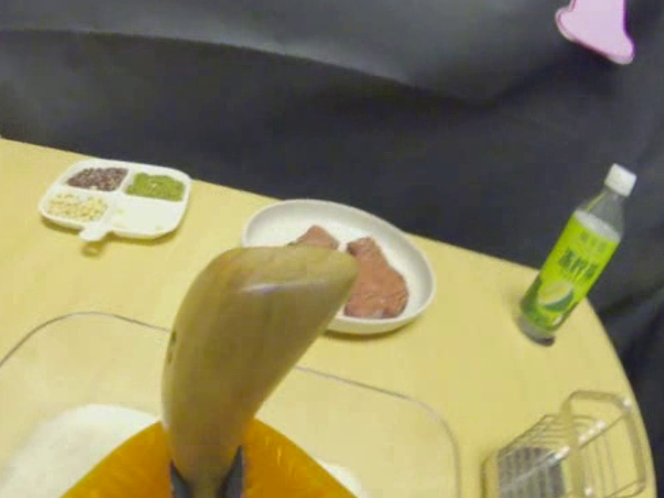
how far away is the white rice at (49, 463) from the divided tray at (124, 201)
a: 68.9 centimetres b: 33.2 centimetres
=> b
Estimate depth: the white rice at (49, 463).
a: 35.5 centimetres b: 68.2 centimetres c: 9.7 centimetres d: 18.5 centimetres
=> d
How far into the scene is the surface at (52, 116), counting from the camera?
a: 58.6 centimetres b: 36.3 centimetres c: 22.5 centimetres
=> a
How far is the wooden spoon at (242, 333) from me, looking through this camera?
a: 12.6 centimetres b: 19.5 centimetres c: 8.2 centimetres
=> c
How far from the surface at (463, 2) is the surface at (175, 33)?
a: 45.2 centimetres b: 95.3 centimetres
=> a
